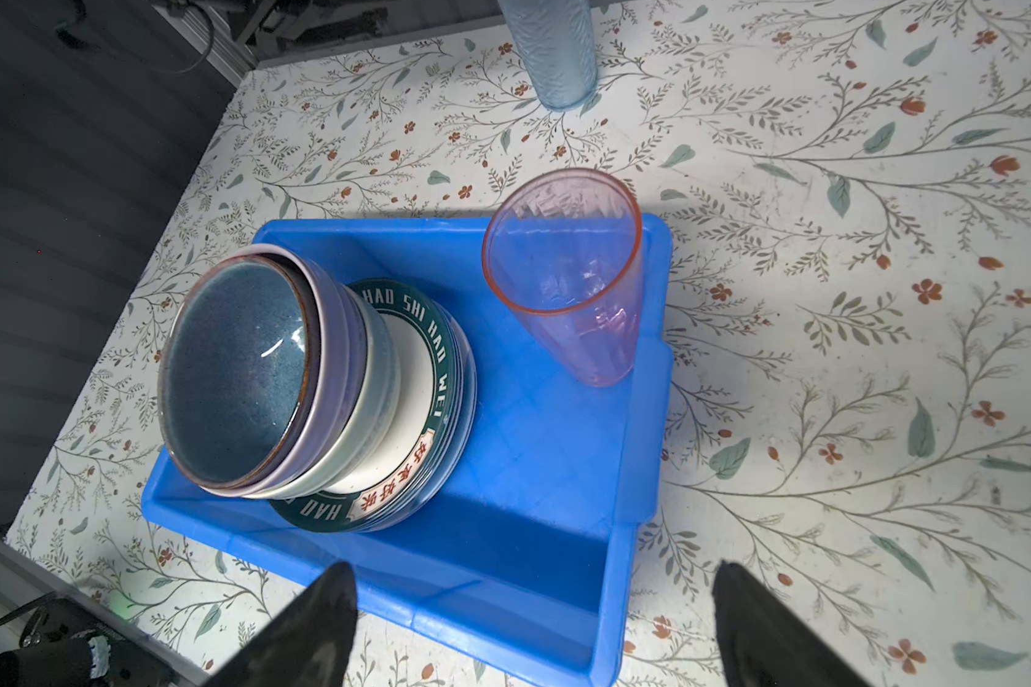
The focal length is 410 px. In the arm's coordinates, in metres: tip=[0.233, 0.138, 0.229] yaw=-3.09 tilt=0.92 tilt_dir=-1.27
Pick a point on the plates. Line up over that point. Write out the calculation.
Plates: pixel (444, 386)
Where the gripper would land: (611, 561)
Offset right in the image ≈ -0.126 m
Offset up in the image ≈ 0.113 m
Image right, in the arm's axes = (cos(yaw), sin(yaw)) = (cos(-3.09), sin(-3.09)) = (-0.999, -0.052)
Image up, in the arm's axes = (-sin(yaw), cos(yaw)) = (0.052, -0.999)
Move = offset right * image right + offset up * image up = -0.126 * (-0.999, -0.052) + 0.113 * (0.052, -0.999) = (0.132, -0.106) m
New position = tip + move = (0.233, 0.138) + (0.132, -0.106) = (0.365, 0.032) m
Distance to move = sqrt(0.132^2 + (-0.106)^2) = 0.169 m
Lined up before moving (within 0.02 m)? 0.169 >= 0.02, so no
